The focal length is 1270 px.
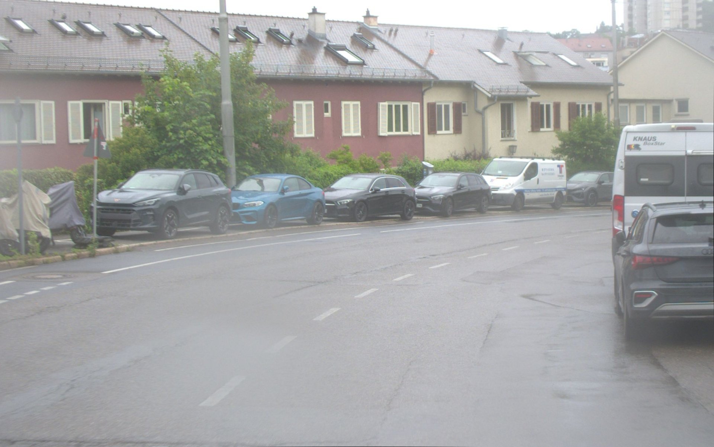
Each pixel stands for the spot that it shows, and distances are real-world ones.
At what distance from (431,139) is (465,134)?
2283 millimetres

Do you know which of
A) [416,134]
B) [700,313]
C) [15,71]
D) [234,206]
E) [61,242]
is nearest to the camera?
[700,313]

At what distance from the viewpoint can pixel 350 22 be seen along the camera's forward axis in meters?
60.4

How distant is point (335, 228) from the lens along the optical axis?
35774 millimetres

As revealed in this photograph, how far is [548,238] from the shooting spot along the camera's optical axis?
34.5 meters

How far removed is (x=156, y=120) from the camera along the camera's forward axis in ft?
130

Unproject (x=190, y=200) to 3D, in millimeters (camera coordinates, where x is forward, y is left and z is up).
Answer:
(29345, 3784, 418)

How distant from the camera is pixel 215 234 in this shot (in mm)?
31300

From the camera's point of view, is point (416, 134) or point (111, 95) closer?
point (111, 95)

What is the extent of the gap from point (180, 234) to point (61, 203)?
14.9ft

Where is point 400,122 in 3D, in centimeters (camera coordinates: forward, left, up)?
(5618, -201, 422)

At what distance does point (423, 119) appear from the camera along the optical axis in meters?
57.5

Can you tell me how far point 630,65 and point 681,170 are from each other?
57.8 meters

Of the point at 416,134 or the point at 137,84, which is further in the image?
the point at 416,134

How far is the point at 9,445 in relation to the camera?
304 inches

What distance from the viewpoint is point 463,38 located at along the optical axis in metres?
64.2

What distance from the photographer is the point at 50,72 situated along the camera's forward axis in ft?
140

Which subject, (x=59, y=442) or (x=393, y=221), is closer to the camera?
(x=59, y=442)

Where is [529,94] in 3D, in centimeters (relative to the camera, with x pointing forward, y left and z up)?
(5997, -824, 580)

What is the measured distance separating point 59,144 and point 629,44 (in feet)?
94.2

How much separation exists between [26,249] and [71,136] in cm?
2081

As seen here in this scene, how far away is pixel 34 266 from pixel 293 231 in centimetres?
1138

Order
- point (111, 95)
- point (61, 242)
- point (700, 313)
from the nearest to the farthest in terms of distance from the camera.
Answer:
point (700, 313) → point (61, 242) → point (111, 95)
